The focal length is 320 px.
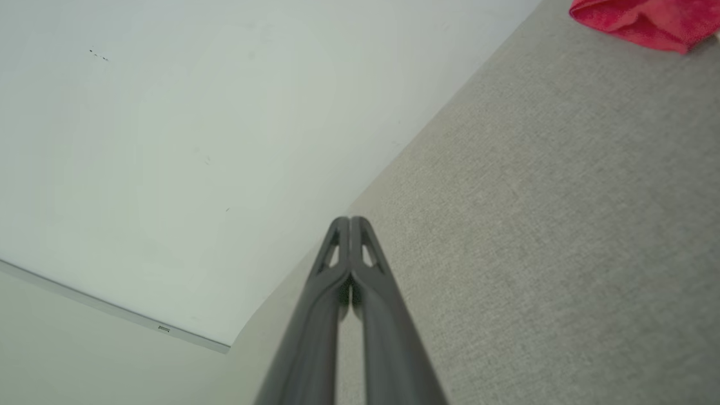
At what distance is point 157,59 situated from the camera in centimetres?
56.5

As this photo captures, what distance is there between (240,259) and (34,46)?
0.619m

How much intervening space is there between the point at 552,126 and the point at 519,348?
0.494 feet

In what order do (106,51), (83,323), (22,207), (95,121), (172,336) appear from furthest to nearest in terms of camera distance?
(172,336) → (83,323) → (22,207) → (95,121) → (106,51)

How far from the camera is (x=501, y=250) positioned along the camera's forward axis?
0.207m

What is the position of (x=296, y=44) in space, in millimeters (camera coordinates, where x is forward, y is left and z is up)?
(551, 111, 277)

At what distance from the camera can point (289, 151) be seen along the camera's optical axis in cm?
66.6

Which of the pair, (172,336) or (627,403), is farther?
(172,336)

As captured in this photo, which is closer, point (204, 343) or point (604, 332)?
point (604, 332)

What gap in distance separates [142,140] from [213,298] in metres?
0.524

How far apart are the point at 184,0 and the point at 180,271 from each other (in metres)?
0.695

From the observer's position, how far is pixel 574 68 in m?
0.236

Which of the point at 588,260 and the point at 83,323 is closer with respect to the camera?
the point at 588,260

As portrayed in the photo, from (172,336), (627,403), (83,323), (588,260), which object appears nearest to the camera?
(627,403)

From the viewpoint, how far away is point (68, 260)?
2.879ft

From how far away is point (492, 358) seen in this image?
0.177 metres

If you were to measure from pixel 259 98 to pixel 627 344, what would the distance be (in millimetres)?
622

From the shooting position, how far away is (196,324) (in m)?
1.043

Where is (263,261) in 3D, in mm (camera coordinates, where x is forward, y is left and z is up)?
(855, 264, -161)

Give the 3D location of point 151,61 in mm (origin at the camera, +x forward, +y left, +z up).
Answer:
(568, 389, 263)

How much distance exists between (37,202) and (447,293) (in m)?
1.050

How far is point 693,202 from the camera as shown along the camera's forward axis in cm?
13.8

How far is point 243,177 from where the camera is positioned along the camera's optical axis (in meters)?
0.704
